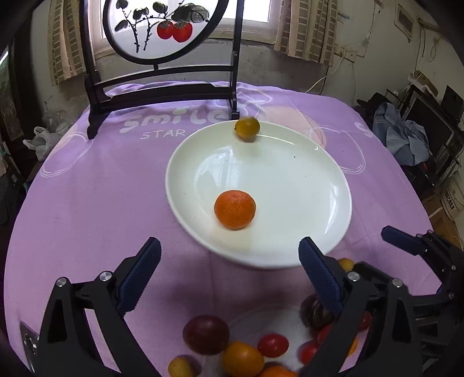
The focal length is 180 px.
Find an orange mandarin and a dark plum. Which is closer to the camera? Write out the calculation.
Orange mandarin: pixel (235, 209), depth ≈ 18.1 cm
Dark plum: pixel (206, 333), depth ≈ 11.0 cm
Comparison: 11.0 < 18.1
Answer: dark plum
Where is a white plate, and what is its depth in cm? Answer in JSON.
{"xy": [304, 186], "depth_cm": 25.3}
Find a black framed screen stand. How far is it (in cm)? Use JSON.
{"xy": [166, 94], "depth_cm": 34.8}
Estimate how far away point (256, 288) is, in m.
0.17
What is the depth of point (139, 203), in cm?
21.8
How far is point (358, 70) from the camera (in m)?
0.76
